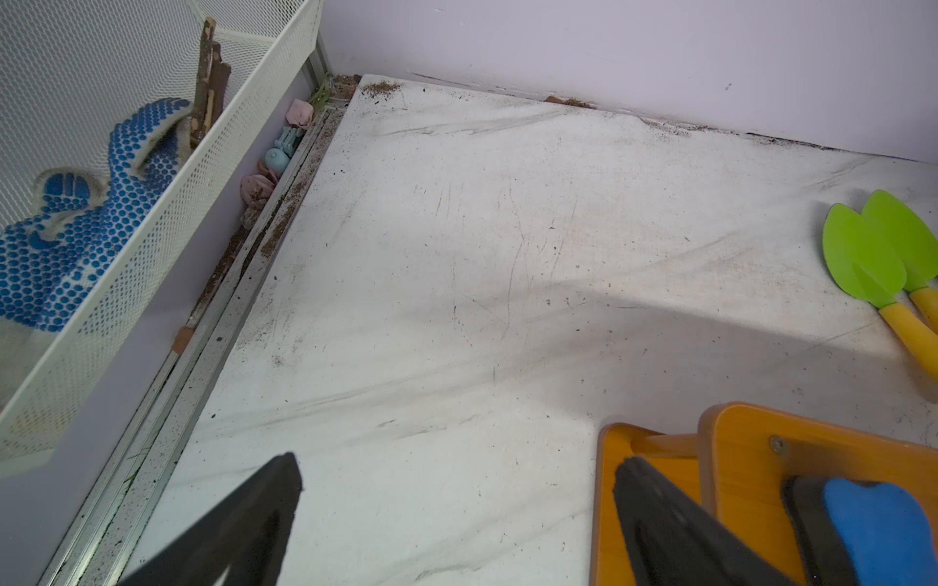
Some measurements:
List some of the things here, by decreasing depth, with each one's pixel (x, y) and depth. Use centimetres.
1. brown wooden stick: [221, 71]; 24.2 cm
2. brown wooden stick: [200, 100]; 22.5 cm
3. orange wooden box: [739, 457]; 15.3 cm

